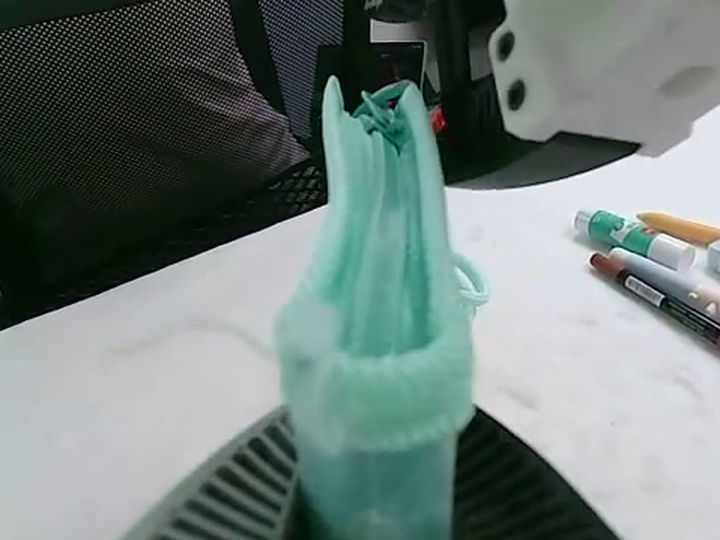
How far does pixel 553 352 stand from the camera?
0.358 metres

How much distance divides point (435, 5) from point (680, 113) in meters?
0.082

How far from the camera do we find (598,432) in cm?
31.1

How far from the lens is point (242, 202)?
0.727 m

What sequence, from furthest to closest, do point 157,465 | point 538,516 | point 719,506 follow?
point 157,465, point 719,506, point 538,516

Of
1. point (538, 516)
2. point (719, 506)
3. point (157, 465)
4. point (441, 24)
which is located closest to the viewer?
point (538, 516)

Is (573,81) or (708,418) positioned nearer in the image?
(573,81)

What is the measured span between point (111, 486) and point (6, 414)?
12.3 centimetres

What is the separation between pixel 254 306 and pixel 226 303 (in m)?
0.024

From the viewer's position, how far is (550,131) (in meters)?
0.124

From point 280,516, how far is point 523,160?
0.085 metres

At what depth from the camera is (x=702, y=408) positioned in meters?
0.306

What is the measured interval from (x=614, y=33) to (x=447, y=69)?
82mm

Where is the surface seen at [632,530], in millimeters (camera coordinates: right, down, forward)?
(109, 105, 270)

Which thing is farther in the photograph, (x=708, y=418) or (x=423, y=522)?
(x=708, y=418)

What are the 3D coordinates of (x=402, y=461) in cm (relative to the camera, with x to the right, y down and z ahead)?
(0.6, 2.7, 9.5)

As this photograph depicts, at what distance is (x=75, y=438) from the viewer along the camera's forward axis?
409 millimetres

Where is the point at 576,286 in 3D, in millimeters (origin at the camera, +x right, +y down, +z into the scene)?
(129, 10, 397)

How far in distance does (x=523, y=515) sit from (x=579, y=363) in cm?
27.0

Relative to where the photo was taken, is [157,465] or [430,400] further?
[157,465]

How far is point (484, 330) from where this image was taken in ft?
1.273

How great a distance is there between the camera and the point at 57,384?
0.457m

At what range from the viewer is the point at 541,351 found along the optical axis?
362 mm
